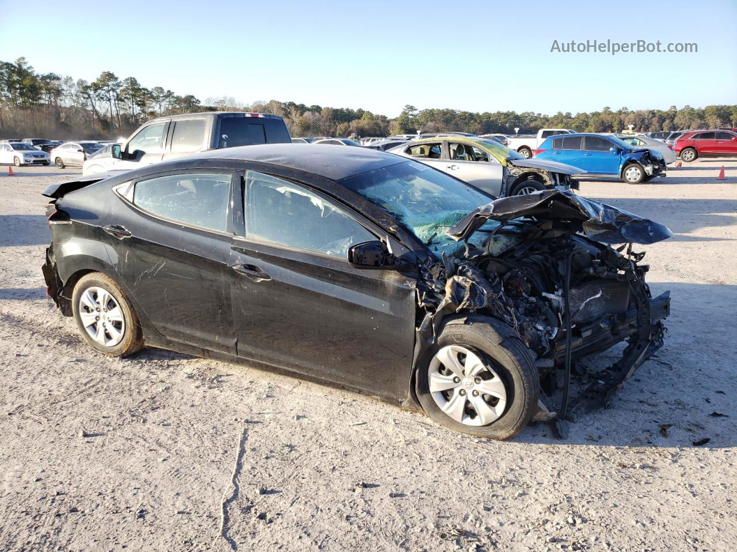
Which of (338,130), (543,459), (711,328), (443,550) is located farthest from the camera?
(338,130)

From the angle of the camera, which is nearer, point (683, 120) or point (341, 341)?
point (341, 341)

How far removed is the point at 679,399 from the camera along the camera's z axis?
4.00 metres

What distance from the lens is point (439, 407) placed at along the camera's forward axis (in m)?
3.64

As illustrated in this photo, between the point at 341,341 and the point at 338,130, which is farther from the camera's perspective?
the point at 338,130

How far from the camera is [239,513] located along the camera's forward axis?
292 cm

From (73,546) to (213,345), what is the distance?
1.76 meters

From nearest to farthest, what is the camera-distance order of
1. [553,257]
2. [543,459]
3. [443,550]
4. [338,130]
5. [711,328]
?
[443,550] < [543,459] < [553,257] < [711,328] < [338,130]

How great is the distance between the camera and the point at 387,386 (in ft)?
12.2

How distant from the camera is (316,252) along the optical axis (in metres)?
3.84

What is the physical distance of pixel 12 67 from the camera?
65812 millimetres

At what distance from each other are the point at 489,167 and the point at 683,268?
5.77m

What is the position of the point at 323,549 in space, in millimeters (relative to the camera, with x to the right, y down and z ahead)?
(-203, 1246, 2664)

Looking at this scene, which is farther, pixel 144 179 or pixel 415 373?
pixel 144 179

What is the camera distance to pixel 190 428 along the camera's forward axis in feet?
12.3

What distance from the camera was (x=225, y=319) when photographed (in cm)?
417

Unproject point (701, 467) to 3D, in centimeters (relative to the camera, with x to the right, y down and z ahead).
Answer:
(184, 106, 324)

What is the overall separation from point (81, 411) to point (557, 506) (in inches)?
122

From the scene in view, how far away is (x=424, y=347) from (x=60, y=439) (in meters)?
2.32

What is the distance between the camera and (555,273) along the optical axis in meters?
4.14

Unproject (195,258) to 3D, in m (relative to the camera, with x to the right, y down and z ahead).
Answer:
(-1.24, -0.13, 4.21)

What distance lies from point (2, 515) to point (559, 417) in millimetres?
3138

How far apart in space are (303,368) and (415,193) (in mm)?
1531
